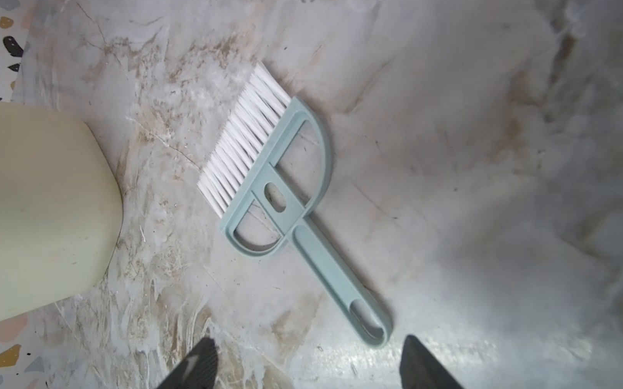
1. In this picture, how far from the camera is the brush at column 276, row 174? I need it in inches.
Roughly 6.7 inches from the viewpoint.
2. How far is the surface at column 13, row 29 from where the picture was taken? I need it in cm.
Close to 45.1 centimetres.
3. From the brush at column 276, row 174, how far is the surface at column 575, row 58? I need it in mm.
They're about 142 millimetres apart.
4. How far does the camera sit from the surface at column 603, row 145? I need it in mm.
Depth: 93 millimetres.
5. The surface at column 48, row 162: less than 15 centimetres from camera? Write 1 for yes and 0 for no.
0
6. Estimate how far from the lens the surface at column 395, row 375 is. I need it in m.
0.137 metres, roughly.
